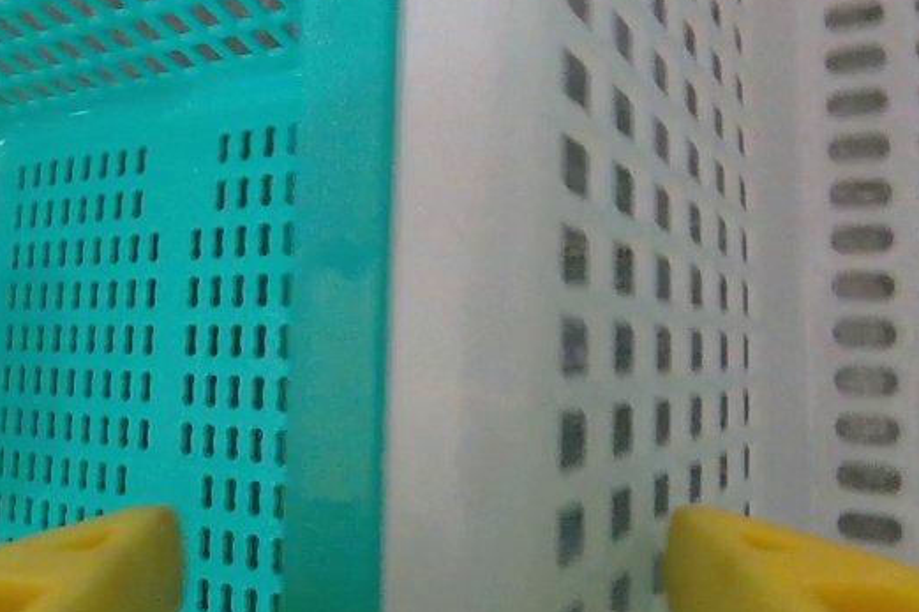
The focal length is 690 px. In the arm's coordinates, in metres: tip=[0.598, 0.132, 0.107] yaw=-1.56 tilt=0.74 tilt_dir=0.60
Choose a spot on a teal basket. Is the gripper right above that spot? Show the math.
Teal basket: pixel (122, 67)
Going straight down, the gripper lands at: (424, 537)
Gap right in the image: about -0.132 m
Gap up in the image: about 0.116 m
Image right, in the arm's axes = (cos(yaw), sin(yaw)) = (cos(-1.56), sin(-1.56)) = (0.011, -1.000)
Image up, in the arm's axes = (-sin(yaw), cos(yaw)) = (1.000, 0.011)
Move = gap right * image right + gap up * image up = -0.132 * (0.011, -1.000) + 0.116 * (1.000, 0.011) = (0.115, 0.133) m
New position = tip + move = (0.598, 0.132) + (0.115, 0.133) = (0.713, 0.265) m
Distance to move = sqrt(0.115^2 + 0.133^2) = 0.176 m
Lined up (within 0.02 m)? 0.176 >= 0.02, so no
